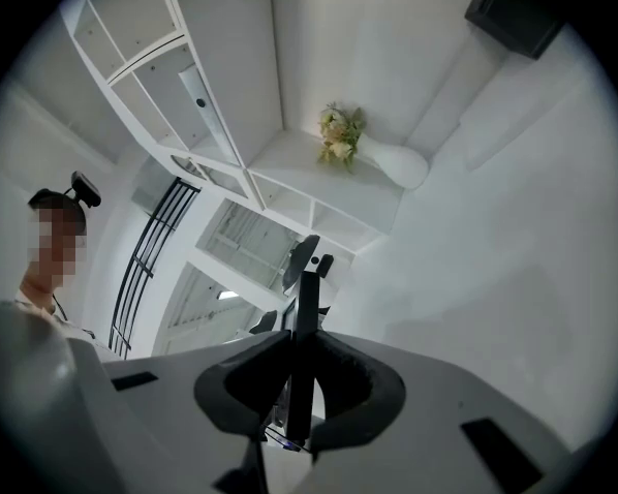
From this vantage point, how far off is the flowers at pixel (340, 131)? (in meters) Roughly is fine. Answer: The depth is 0.34 meters.
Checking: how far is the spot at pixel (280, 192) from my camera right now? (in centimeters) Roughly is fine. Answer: 76 centimeters.
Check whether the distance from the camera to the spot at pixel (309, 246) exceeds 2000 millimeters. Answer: No.
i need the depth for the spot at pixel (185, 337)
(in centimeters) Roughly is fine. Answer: It's about 231 centimeters away.
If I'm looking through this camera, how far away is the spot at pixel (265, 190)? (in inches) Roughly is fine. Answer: About 25 inches.
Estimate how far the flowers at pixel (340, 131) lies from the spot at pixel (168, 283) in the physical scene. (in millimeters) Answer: It's about 2474 millimeters.
